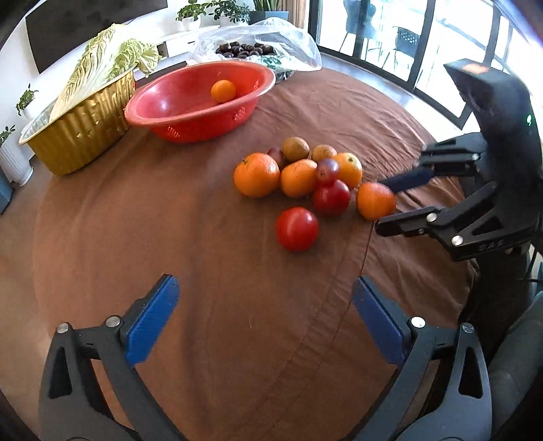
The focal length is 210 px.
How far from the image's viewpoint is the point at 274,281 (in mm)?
147

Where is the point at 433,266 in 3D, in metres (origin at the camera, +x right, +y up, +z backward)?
(0.157, -0.045, -0.146)

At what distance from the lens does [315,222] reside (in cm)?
15.2

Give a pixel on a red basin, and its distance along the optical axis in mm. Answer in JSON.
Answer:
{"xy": [200, 98], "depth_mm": 286}

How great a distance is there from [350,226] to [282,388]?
13.9cm

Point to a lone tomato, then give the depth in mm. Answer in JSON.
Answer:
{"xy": [297, 228], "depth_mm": 145}

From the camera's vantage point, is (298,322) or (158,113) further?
(158,113)

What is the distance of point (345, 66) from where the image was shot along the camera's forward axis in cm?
172.6

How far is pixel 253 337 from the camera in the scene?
12.6 centimetres

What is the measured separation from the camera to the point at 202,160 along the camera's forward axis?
8.41 inches

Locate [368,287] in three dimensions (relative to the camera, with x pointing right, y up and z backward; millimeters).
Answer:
(51, -35, -91)

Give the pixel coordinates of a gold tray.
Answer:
(78, 129)

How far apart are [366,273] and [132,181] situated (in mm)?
251

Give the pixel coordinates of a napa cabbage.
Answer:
(102, 64)

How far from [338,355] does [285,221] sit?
0.104 metres

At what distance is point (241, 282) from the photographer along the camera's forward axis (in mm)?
147

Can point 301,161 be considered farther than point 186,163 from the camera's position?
No

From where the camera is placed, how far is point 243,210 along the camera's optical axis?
0.180 meters

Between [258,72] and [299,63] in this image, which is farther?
[299,63]

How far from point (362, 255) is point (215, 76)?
32.6cm

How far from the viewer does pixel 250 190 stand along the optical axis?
17.2 centimetres
